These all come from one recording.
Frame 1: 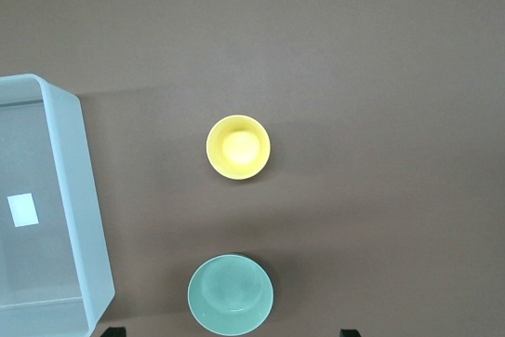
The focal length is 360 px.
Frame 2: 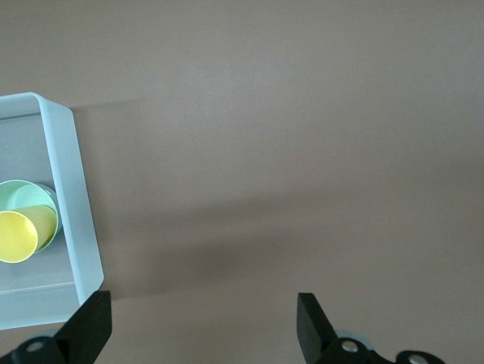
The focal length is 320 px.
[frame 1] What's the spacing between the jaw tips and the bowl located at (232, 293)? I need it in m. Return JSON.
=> {"answer_m": 0.396}
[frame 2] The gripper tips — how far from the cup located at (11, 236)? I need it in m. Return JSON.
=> {"answer_m": 0.411}
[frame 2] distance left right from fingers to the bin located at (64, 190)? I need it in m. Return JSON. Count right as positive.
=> {"right_m": -0.217}
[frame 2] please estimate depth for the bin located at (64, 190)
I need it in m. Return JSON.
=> {"answer_m": 0.441}
